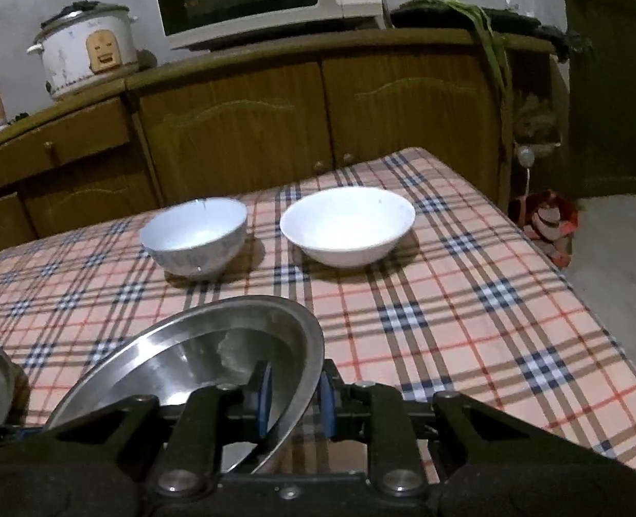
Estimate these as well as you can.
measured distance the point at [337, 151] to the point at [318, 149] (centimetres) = 3.9
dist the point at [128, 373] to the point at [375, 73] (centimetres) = 68.4
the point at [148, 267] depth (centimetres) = 48.4
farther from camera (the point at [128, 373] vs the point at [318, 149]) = point at [318, 149]
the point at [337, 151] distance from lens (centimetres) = 76.2
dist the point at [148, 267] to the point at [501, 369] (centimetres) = 43.9
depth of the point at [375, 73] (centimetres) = 68.3
